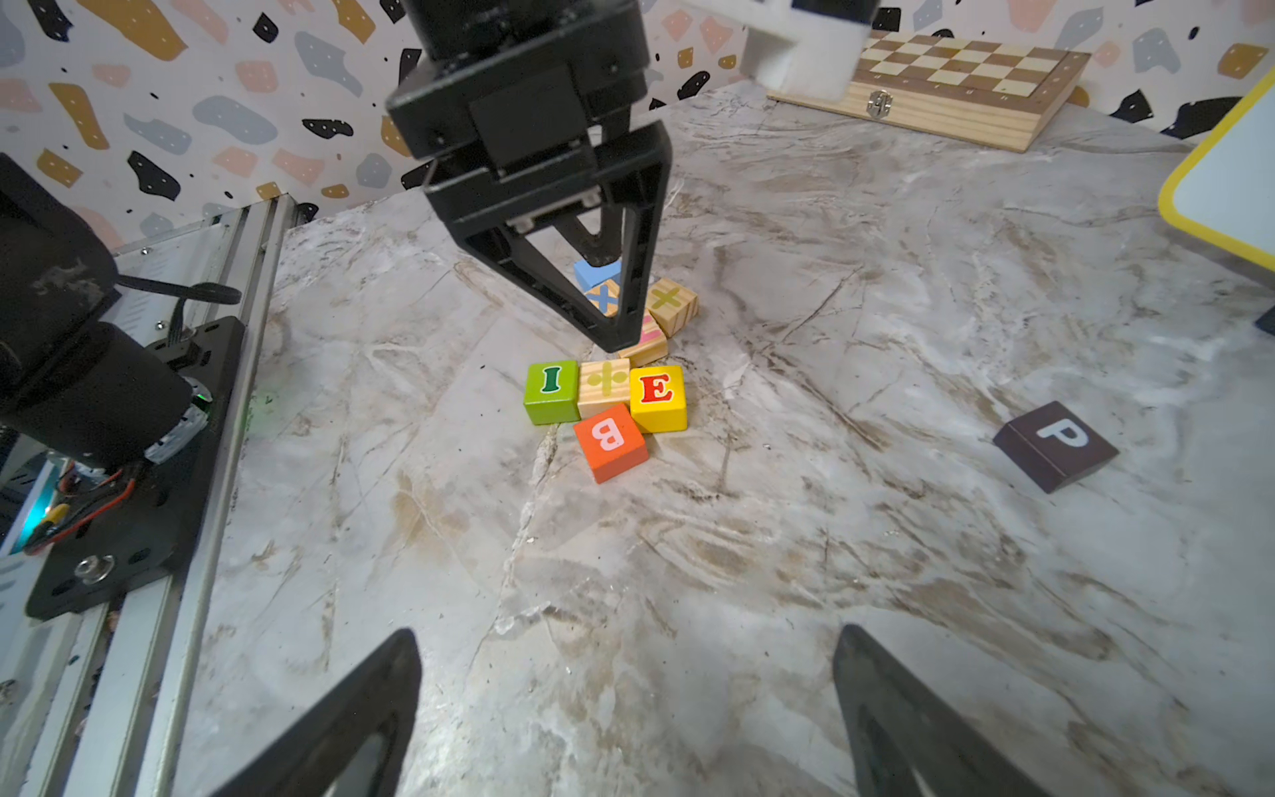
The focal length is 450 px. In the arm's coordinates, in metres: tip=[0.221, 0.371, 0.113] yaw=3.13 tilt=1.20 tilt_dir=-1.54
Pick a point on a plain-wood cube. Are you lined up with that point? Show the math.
Plain-wood cube: at (604, 377)
Going straight down, the gripper lands at: (658, 725)
Gap right in the picture ≈ -0.024 m
Gap up in the picture ≈ 0.150 m
Picture right, in the arm's axes = (cos(yaw), sin(yaw)) = (cos(3.13), sin(3.13)) = (-1.000, 0.012)
Picture up, in the arm's axes = (-sin(yaw), cos(yaw)) = (-0.012, -1.000)
Move = gap right × picture right + gap up × picture up = -0.024 × (-1.000, 0.012) + 0.150 × (-0.012, -1.000) = (0.022, -0.150) m
Target = tip + move = (0.221, 0.371) + (0.022, -0.150) = (0.243, 0.221) m
Length of the move = √(0.022² + (-0.150)²) = 0.152 m
Lined up (within 0.02 m)? 0.152 ≥ 0.02, so no
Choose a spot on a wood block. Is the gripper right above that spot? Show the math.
Wood block: at (608, 436)
Going straight down, the gripper lands at: (658, 725)
Gap right in the picture ≈ -0.020 m
Gap up in the picture ≈ 0.112 m
Picture right, in the arm's axes = (cos(yaw), sin(yaw)) = (cos(3.13), sin(3.13)) = (-1.000, 0.012)
Picture up, in the arm's axes = (-sin(yaw), cos(yaw)) = (-0.012, -1.000)
Move = gap right × picture right + gap up × picture up = -0.020 × (-1.000, 0.012) + 0.112 × (-0.012, -1.000) = (0.019, -0.112) m
Target = tip + move = (0.221, 0.371) + (0.019, -0.112) = (0.240, 0.259) m
Length of the move = √(0.019² + (-0.112)²) = 0.114 m
Lined up (within 0.02 m)? 0.114 ≥ 0.02, so no
